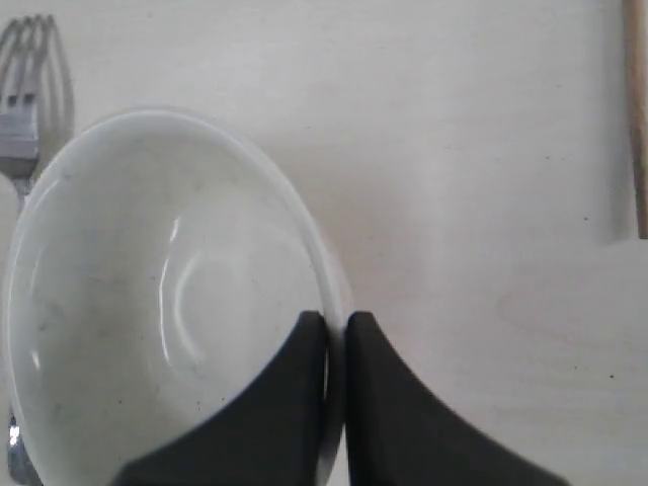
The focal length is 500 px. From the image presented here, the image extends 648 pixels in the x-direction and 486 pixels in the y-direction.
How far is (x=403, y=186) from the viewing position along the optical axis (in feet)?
0.64

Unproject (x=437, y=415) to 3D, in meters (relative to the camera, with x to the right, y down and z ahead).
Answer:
(0.017, 0.028, 0.074)

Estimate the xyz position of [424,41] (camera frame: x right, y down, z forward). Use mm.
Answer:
(38, -69, 189)

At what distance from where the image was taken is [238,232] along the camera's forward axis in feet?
0.59

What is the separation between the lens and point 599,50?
0.18m

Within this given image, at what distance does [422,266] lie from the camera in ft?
0.64

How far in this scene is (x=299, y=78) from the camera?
197 mm

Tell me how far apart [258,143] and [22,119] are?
96mm

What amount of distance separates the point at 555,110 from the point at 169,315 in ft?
0.53

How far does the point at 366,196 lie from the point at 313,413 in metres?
0.13

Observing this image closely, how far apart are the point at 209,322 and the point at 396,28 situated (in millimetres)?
131

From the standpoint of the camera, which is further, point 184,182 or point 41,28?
point 41,28

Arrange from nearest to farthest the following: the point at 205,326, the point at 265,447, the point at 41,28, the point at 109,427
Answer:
the point at 265,447 < the point at 109,427 < the point at 205,326 < the point at 41,28

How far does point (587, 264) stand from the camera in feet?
0.61

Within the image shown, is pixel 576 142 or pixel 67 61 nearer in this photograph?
pixel 576 142

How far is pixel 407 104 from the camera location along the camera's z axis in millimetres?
192

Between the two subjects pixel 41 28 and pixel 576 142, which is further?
pixel 41 28

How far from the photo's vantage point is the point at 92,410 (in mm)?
163

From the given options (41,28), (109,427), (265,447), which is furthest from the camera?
(41,28)

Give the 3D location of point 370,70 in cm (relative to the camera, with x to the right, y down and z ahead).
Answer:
(1.8, -5.9, 19.3)

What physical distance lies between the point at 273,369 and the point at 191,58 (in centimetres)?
15.4

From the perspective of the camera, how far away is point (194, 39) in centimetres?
20.2

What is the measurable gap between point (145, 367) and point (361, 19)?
0.15 metres
